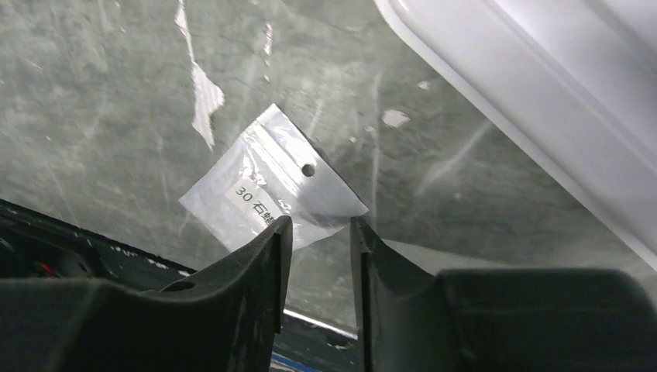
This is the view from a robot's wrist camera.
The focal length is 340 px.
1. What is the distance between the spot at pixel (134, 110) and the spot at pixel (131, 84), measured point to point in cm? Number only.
1.4
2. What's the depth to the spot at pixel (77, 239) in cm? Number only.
26.3
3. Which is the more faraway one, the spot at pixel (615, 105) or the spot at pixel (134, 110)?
spot at pixel (134, 110)
